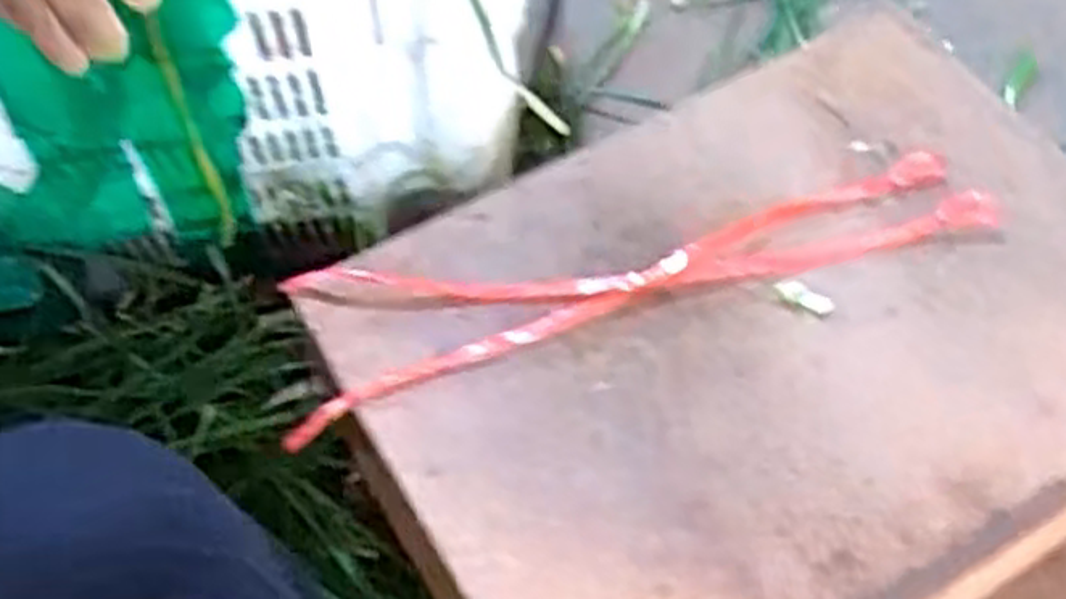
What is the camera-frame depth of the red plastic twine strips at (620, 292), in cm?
52.6
